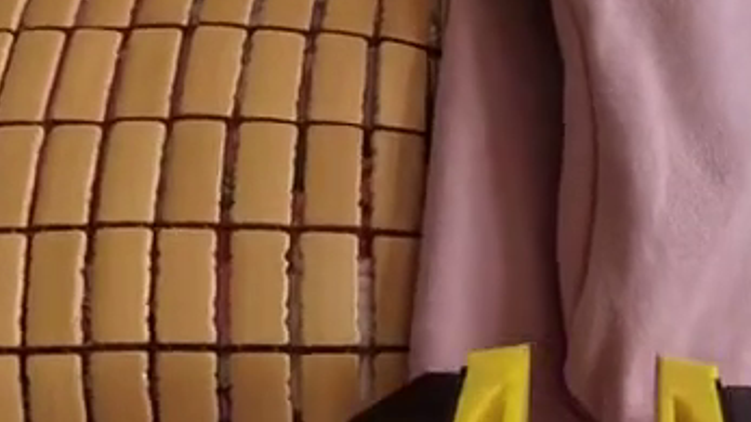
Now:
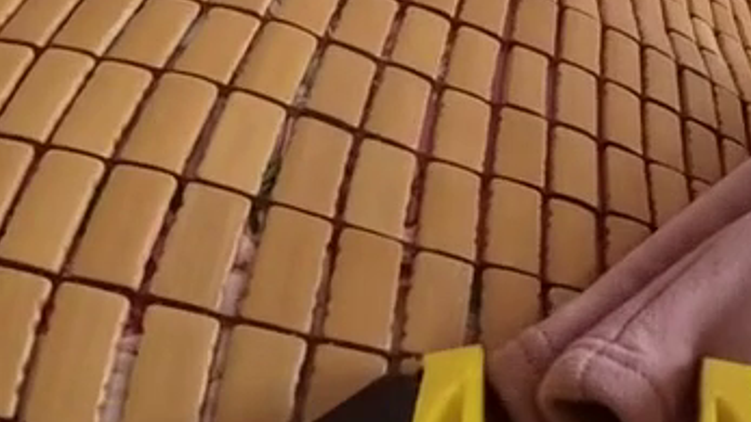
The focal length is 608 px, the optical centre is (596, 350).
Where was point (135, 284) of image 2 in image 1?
[353, 220]
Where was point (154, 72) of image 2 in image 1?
[302, 30]
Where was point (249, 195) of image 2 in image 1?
[419, 130]
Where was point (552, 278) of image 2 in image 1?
hidden
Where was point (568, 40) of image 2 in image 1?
out of view
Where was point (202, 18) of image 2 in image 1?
out of view
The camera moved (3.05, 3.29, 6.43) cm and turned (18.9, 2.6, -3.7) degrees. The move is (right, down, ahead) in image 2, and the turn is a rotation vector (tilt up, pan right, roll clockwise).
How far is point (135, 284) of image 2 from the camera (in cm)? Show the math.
Same point in image 1: (353, 220)
Lens distortion: too large to triangulate
Estimated depth ≈ 13.4 cm
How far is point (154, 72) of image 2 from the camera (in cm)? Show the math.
Same point in image 1: (302, 30)
Lens distortion: too large to triangulate
Estimated depth ≈ 15.7 cm
